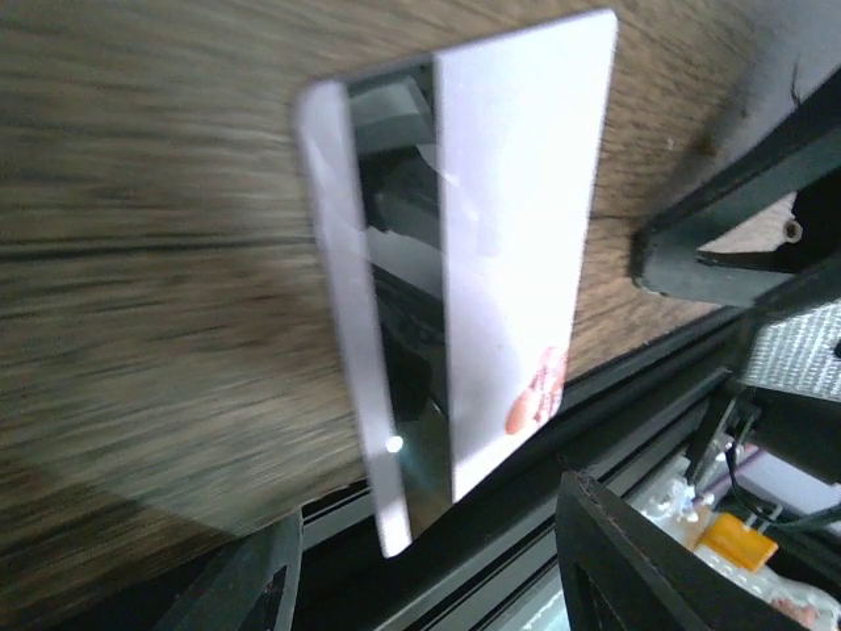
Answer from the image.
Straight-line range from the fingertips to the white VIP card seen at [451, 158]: 6.3 centimetres.
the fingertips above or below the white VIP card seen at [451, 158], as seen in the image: Below.
